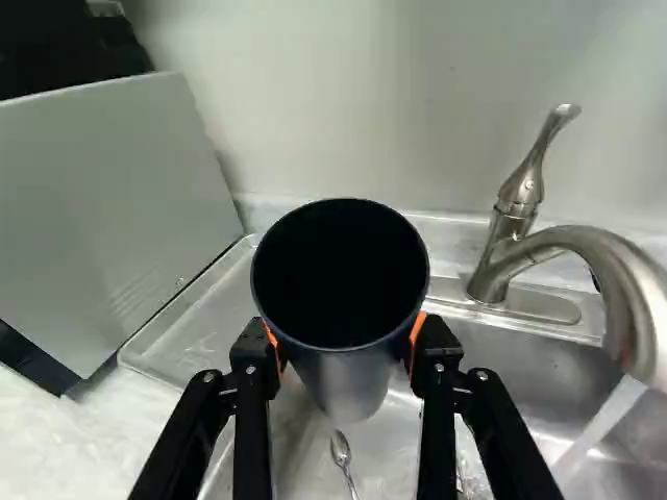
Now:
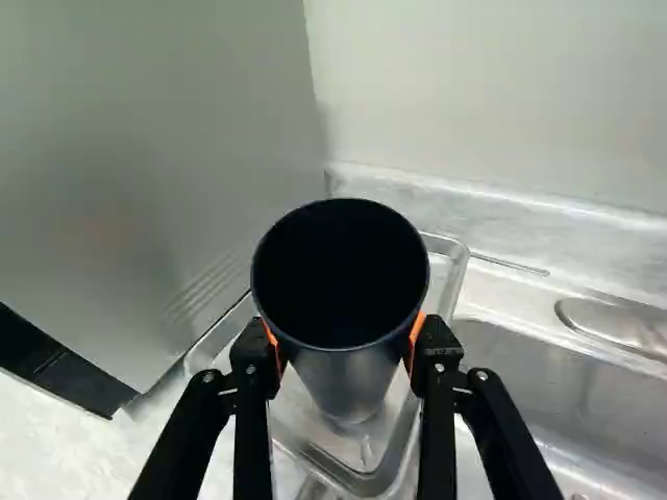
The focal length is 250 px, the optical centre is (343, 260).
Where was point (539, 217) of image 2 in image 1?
hidden
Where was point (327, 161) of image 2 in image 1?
[236, 193]
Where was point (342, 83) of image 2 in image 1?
[238, 137]
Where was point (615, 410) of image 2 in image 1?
hidden
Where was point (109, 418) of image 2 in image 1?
[58, 396]
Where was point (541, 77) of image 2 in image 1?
[359, 131]
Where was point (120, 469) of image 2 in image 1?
[70, 437]
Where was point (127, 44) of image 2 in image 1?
[59, 143]
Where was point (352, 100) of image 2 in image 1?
[248, 148]
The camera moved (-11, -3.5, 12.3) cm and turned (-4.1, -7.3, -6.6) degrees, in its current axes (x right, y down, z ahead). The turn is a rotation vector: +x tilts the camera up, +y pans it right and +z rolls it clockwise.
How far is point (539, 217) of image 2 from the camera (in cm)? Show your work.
Same point in image 1: hidden, so can't triangulate
Depth: about 32.3 cm
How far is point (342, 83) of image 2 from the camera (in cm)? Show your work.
Same point in image 1: (238, 137)
Lens distortion: small
Corrected for the turn = (238, 137) rotated by (4.1, 7.3, 6.6) degrees = (286, 110)
Disparity in x = 286 - 342 = -56 px
Pixels from centre = 286 - 343 = -57 px
Depth = (focal length * move right - pixels from centre * move ahead) / disparity = (250 * (-11) - (-57) * 12.3) / (-56) = (-2750 - (-701.1)) / (-56) = -2048.9 / (-56) = 36.6 cm
